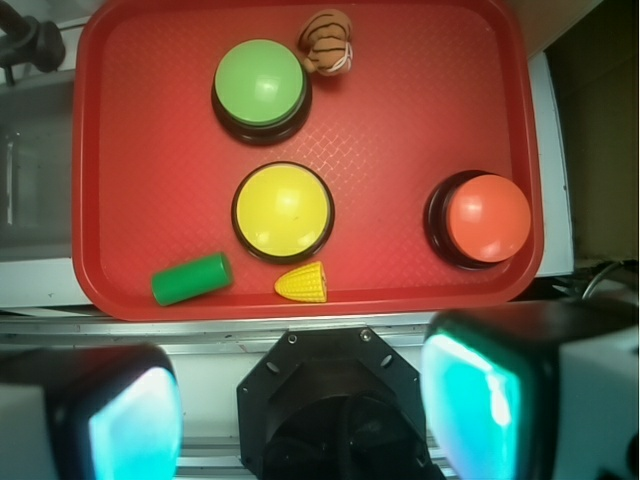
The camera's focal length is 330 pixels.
Operator: How far back from the lens is the spot at pixel (44, 78)? [mm] Use a full sentence.
Robot: From the lens, the spot at pixel (44, 78) is about 299 mm away.
Operator: The spot at pixel (197, 462) is how far from the camera? [mm] Use a full sentence.
Robot: The range from the camera to the spot at pixel (197, 462) is 284 mm.
Operator: Find the tray. Give the pixel, then the depth in mm.
Robot: (120, 150), 294 mm
Operator: Measure the straight-line distance from the spot at pixel (595, 28) to the orange button at (488, 217). [mm] Use a full sentence.
Robot: Between the spot at pixel (595, 28) and the orange button at (488, 217), the distance is 226 mm.
Operator: dist the spot at pixel (384, 281) to the yellow button at (283, 211)? [mm] Use a full sentence.
Robot: The distance of the spot at pixel (384, 281) from the yellow button at (283, 211) is about 112 mm.
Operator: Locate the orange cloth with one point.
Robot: I can't see the orange cloth here.
